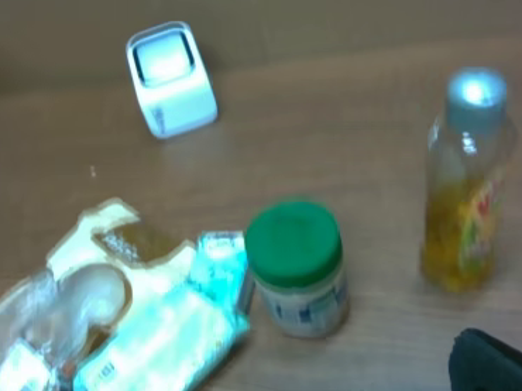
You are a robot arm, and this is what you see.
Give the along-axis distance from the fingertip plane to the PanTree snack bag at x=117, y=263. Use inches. 10.6 in
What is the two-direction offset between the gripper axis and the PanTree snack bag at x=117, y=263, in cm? left by 10.3 cm, down by 16.4 cm
